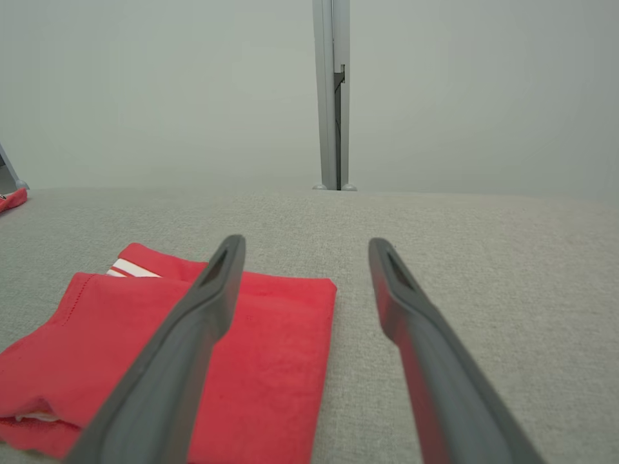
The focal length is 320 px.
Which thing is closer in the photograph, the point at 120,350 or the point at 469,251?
the point at 120,350

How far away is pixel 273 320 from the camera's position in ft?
0.681

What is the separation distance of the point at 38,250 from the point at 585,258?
565 mm

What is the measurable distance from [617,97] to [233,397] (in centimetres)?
76.0

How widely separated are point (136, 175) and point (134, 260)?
679 millimetres

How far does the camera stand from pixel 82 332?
0.687 feet

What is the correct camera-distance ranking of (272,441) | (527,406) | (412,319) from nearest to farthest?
(412,319) < (272,441) < (527,406)

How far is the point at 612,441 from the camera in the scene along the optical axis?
158mm

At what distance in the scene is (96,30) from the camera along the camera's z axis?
0.660m

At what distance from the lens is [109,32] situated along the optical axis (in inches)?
25.86

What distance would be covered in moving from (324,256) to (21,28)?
0.935m

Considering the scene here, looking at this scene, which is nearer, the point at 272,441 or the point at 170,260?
the point at 272,441

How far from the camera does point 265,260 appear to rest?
11.84 inches

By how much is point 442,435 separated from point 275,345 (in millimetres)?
149

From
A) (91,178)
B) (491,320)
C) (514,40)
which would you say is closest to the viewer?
(491,320)

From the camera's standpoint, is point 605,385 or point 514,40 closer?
point 605,385

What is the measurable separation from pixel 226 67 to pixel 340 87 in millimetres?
240

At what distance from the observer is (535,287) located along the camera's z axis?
254mm

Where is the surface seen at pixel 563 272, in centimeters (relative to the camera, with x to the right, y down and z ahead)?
(22.1, 3.5, 26.8)

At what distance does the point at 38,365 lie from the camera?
0.183 meters

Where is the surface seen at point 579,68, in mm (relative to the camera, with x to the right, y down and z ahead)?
(467, -283, 519)

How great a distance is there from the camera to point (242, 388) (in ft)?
0.572

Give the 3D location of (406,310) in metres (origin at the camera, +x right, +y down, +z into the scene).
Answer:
(0.024, 0.020, 0.078)
